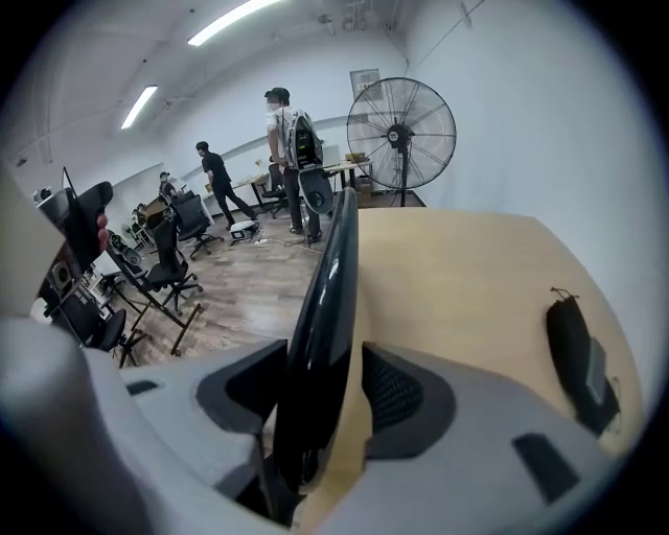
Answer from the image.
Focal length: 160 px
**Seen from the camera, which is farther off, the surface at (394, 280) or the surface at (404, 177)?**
The surface at (404, 177), it's more distant.

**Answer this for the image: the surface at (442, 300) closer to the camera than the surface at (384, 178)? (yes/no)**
yes

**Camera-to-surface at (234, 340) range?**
About 115.9 centimetres.

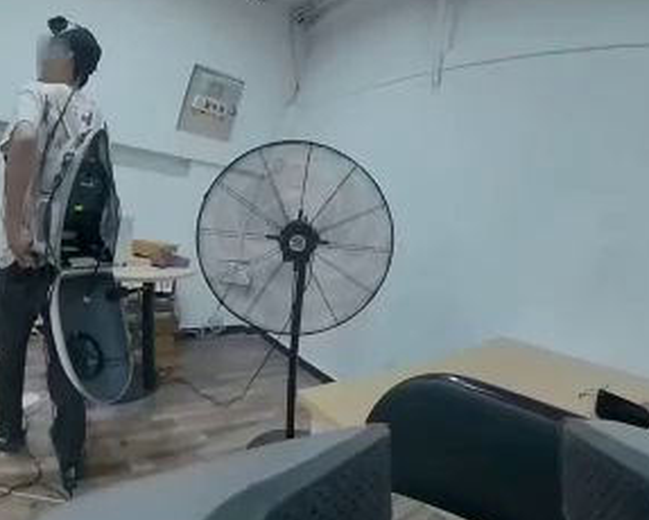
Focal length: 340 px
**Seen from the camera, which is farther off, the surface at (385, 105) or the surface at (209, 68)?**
The surface at (209, 68), it's more distant.

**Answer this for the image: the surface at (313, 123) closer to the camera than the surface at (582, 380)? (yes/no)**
no

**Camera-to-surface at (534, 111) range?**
About 137.1 centimetres.

